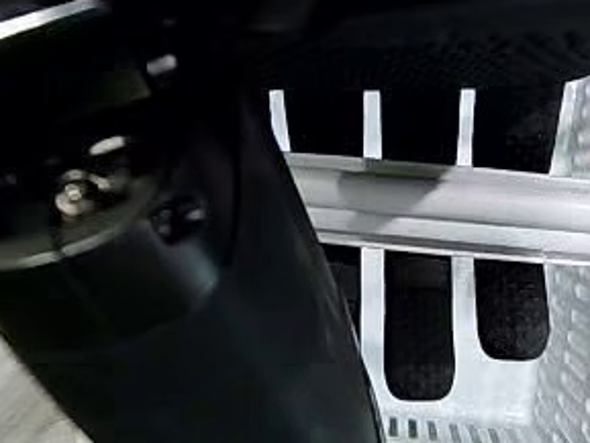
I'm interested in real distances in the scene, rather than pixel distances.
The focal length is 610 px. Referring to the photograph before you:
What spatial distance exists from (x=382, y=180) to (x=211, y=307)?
0.048 metres

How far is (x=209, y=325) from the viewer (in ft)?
0.213

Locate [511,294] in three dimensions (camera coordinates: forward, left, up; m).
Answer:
(0.135, -0.050, -0.017)

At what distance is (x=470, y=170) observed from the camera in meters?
0.100

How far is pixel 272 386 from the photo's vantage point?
0.242 feet

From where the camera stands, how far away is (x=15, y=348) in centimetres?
7.0

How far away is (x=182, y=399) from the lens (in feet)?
0.228

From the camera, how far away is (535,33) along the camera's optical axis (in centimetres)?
7.2

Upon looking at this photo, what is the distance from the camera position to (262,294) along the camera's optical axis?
0.224 ft

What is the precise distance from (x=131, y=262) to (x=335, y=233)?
48 mm

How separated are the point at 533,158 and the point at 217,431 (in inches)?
3.22

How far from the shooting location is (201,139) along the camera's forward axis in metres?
0.062

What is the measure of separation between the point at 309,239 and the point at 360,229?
0.089ft

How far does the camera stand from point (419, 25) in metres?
0.068

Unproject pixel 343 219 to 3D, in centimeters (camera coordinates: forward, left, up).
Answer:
(10.1, -0.8, 0.0)

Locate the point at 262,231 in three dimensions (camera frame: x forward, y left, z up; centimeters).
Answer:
(6.7, 0.3, -0.1)

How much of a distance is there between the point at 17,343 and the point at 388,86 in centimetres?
6.2
